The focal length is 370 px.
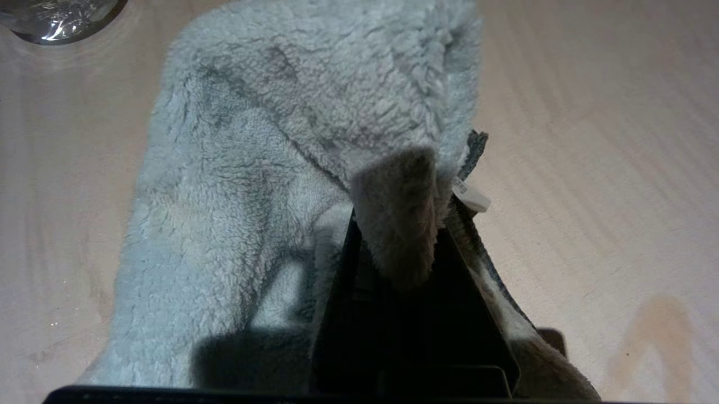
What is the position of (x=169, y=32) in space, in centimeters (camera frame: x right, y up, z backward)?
(-9.2, 8.5, -17.6)

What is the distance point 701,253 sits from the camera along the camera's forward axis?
0.144m

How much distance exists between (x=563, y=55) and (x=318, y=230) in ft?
0.455

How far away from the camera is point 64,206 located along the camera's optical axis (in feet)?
0.498

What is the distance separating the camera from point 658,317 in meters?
0.138

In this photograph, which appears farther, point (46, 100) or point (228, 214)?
point (46, 100)

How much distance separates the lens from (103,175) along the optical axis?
0.155m

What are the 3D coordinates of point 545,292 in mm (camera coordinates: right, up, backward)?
(72, -33, -141)

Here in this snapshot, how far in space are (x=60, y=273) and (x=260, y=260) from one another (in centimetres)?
8.2

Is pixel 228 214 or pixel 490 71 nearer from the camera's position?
pixel 228 214

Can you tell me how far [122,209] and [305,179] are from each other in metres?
0.078

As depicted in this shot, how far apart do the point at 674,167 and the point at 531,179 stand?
0.205 feet

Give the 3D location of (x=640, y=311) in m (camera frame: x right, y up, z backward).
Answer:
(0.108, -0.040, -0.139)

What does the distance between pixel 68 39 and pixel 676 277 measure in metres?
0.285

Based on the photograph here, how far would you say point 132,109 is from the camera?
0.164m

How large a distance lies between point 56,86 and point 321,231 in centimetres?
14.2

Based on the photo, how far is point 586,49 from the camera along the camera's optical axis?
0.169 meters

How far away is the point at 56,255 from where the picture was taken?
146 millimetres

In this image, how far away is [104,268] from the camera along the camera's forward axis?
5.70 inches

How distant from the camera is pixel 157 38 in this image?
0.568ft
